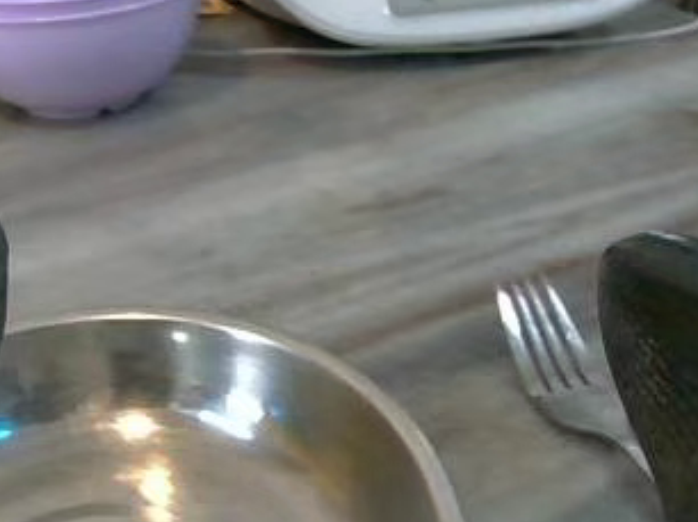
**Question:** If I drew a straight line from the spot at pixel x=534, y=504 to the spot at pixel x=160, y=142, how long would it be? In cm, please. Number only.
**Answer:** 26.4

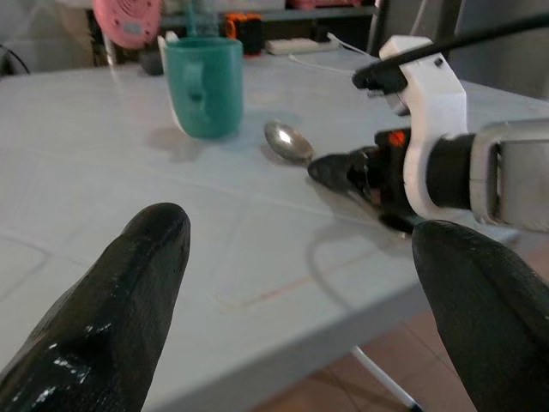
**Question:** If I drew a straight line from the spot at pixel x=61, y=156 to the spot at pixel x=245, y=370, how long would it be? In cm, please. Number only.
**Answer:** 30.5

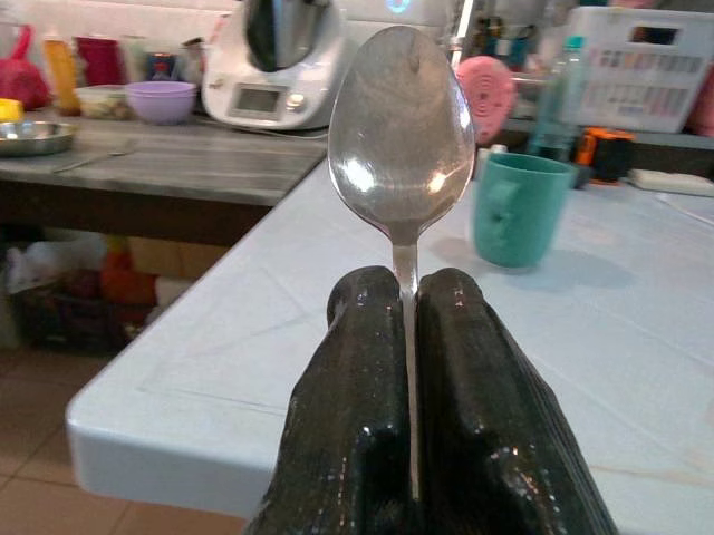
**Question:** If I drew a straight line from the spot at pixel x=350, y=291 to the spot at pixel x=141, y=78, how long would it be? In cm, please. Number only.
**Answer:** 133.8

